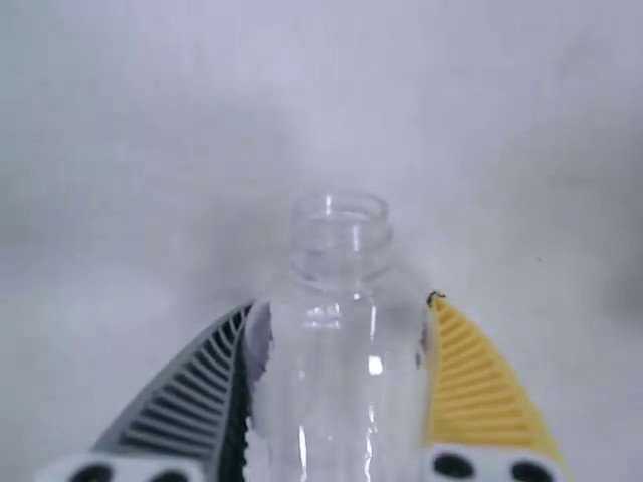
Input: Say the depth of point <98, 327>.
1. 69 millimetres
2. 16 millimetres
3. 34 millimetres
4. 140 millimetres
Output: 4
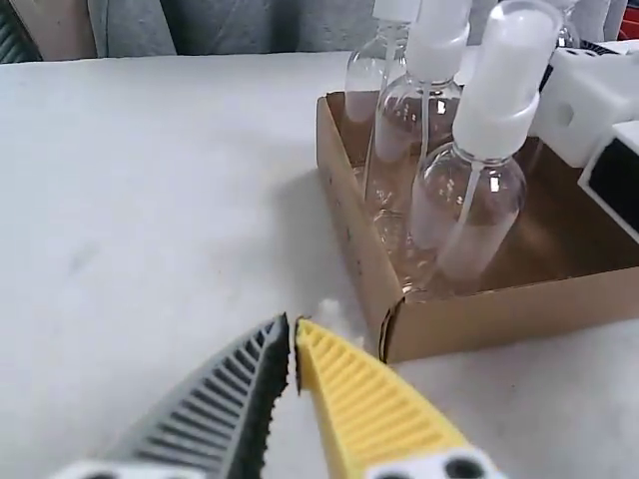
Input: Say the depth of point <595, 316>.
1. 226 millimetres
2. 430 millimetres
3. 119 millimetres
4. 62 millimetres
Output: 1
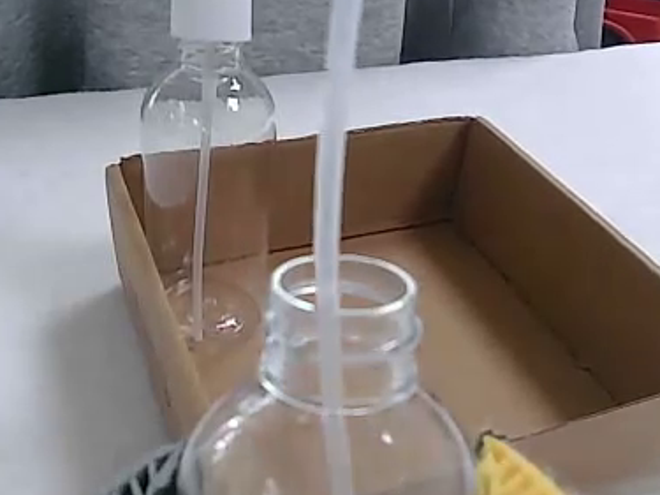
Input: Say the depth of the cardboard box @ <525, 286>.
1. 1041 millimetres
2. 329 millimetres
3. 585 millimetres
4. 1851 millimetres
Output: 2
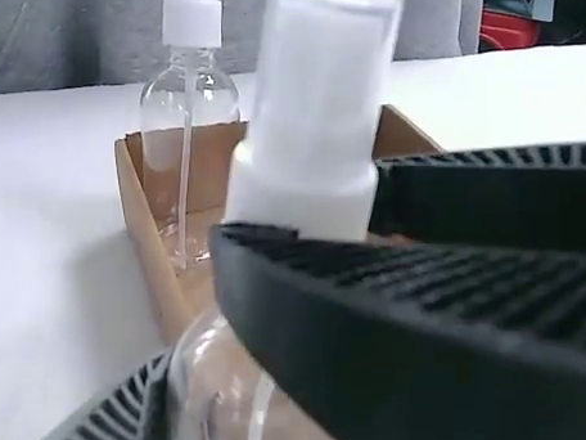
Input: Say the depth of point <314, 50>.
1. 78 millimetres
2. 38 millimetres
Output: 1
